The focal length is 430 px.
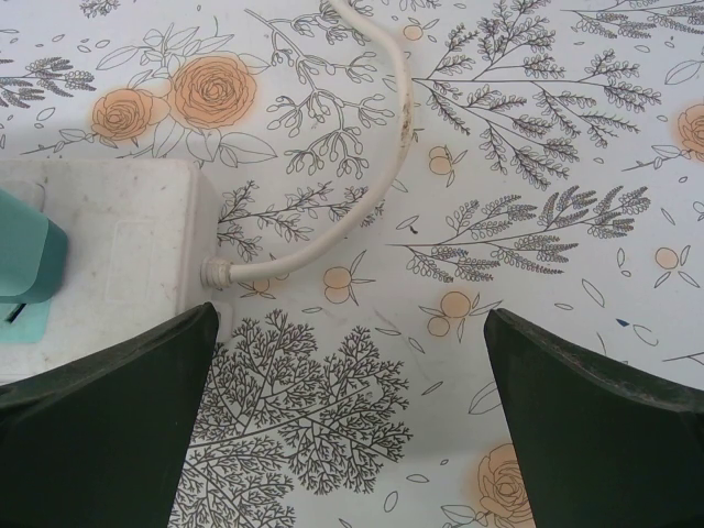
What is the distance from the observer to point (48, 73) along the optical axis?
0.648 feet

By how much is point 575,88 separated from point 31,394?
22.4 cm

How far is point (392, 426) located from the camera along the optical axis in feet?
0.524

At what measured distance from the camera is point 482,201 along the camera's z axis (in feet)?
0.598

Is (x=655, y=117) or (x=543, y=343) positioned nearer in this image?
(x=543, y=343)

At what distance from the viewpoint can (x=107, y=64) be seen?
0.652 feet

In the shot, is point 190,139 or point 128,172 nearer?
point 128,172

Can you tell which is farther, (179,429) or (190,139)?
(190,139)

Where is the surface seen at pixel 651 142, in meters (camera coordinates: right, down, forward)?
(0.132, -0.053, 0.190)

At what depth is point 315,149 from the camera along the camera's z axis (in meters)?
0.188

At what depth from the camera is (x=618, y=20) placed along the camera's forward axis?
0.206 meters

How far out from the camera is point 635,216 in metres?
0.181

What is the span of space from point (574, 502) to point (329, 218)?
12.7 cm

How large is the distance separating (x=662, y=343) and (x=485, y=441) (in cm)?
8.0

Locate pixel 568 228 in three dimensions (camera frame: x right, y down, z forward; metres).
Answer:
(0.089, -0.014, 0.179)

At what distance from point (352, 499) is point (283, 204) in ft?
0.382

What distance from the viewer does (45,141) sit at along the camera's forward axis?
189 millimetres
